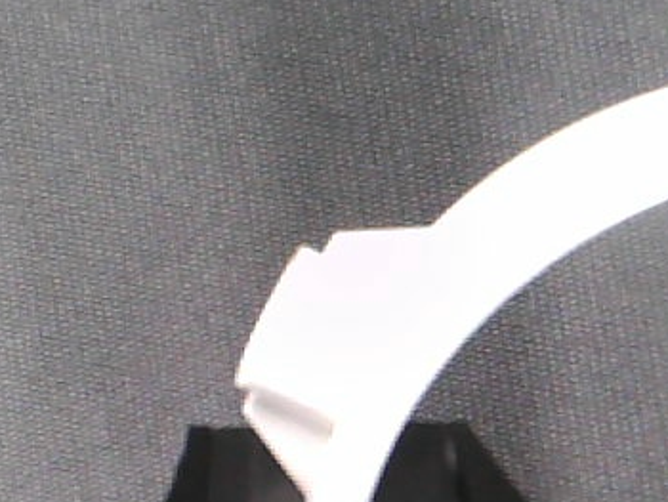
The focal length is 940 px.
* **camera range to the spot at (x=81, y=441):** 9.3 inches
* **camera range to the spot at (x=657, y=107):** 4.3 inches
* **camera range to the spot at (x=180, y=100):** 9.2 inches
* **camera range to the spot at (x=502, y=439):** 9.0 inches
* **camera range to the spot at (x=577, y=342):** 9.0 inches
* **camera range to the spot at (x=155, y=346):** 9.2 inches
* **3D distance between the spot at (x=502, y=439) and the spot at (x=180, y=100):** 4.5 inches
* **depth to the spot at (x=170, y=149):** 9.2 inches
